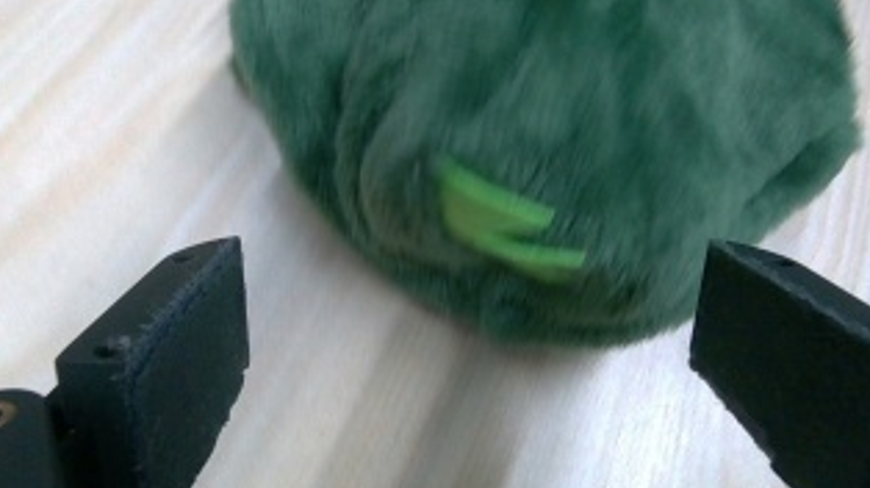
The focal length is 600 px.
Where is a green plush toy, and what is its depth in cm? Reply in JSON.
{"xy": [547, 76], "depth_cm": 10.0}
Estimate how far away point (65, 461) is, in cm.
6.4
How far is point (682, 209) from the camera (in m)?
0.101
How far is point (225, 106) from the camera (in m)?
0.180
